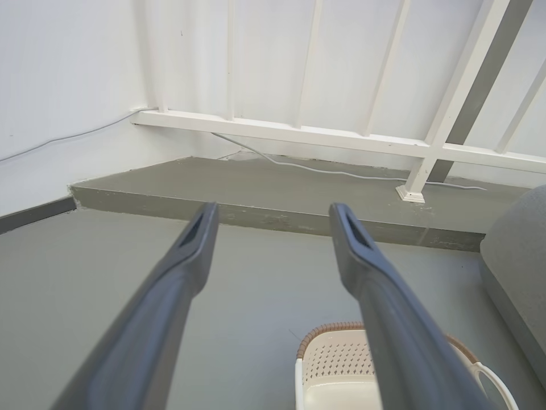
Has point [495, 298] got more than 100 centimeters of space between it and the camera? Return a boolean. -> false
